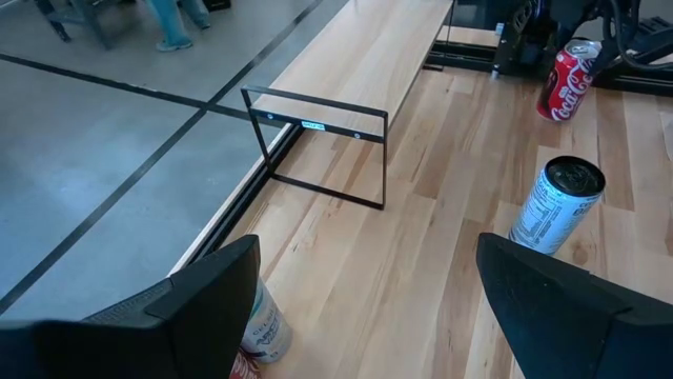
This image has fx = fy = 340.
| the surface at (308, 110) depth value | 45.2 cm |
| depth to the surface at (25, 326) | 3.7 cm |
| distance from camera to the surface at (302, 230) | 51.1 cm |
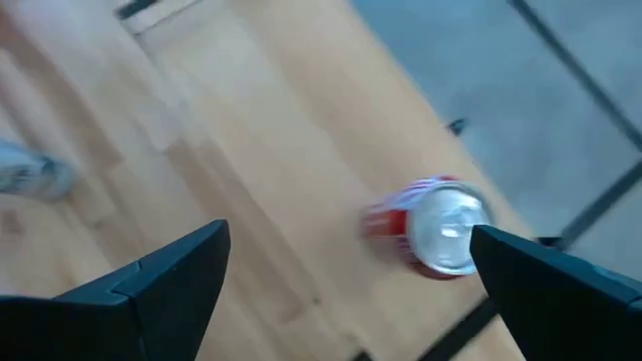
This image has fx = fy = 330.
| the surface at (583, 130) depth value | 147.2 cm |
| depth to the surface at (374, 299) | 29.5 cm |
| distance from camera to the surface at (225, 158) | 30.4 cm |
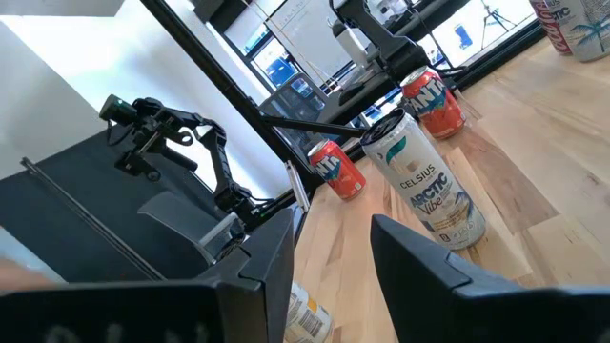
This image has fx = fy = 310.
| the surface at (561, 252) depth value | 24.8 cm |
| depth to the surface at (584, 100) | 36.5 cm |
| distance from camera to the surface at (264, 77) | 296.8 cm |
